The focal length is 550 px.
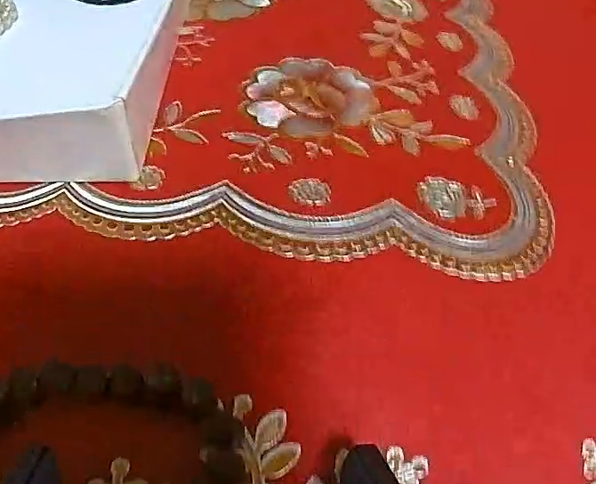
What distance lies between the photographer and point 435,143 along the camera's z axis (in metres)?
0.19

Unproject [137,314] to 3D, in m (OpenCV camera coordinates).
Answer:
(-0.043, 0.019, 0.143)

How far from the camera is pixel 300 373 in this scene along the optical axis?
13.7 cm

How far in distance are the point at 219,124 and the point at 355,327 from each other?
8.6 cm

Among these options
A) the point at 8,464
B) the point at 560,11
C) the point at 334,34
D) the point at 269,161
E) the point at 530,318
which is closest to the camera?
the point at 8,464

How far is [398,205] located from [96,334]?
0.10 meters

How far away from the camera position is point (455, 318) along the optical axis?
0.488ft

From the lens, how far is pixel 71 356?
135 mm

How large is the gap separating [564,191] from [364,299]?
9.0 cm

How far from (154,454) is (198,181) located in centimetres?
8.6

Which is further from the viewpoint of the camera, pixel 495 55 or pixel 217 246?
pixel 495 55

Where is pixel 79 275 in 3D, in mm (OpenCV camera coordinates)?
(-62, 9, 149)

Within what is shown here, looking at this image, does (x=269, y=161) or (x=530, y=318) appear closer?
(x=530, y=318)

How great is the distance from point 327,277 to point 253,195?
36 mm

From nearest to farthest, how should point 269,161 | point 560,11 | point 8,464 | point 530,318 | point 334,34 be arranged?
point 8,464, point 530,318, point 269,161, point 334,34, point 560,11

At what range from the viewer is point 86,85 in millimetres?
195

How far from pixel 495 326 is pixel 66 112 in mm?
133

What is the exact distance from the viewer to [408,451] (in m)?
0.13

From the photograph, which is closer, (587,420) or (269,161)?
(587,420)

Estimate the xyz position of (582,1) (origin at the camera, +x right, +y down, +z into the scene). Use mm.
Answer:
(172, -144, 270)

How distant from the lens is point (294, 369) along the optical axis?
137 mm

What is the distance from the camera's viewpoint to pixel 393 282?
154 millimetres

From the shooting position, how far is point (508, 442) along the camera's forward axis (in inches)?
5.11
